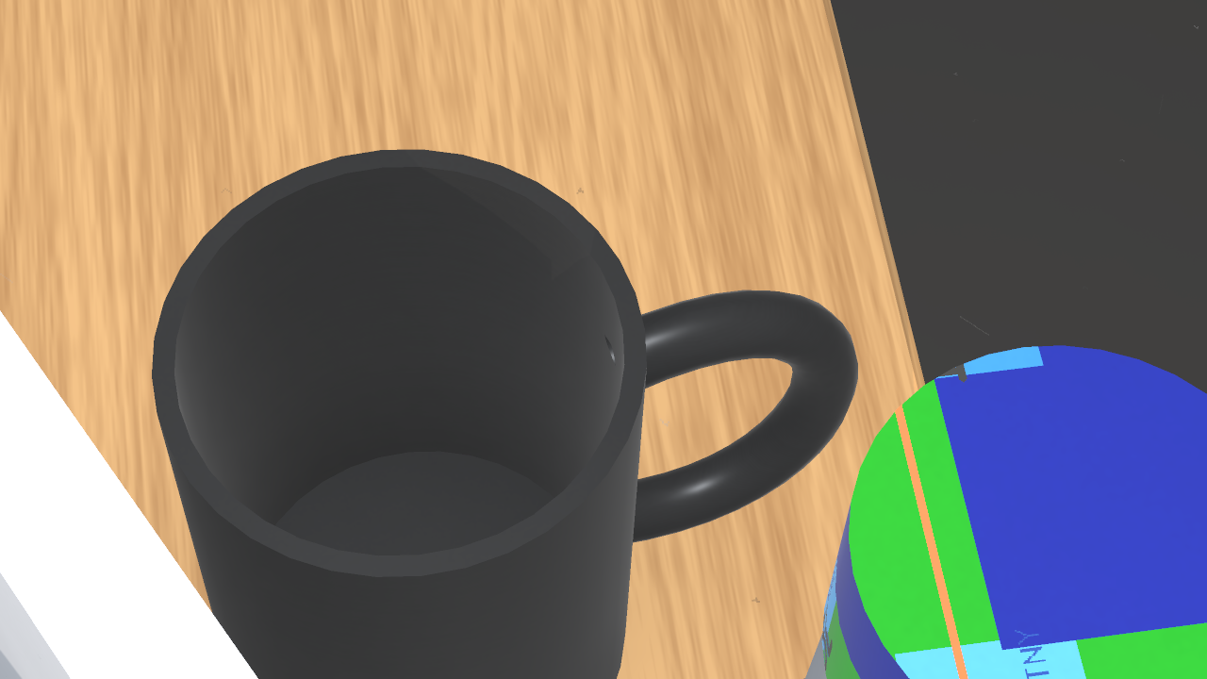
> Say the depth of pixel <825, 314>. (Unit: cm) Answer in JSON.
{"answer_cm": 35.5}
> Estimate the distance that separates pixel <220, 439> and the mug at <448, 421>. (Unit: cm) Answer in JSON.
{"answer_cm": 5.2}
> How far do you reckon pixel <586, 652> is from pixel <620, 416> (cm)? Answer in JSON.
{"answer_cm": 5.5}
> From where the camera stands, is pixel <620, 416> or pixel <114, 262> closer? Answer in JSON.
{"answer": "pixel <620, 416>"}
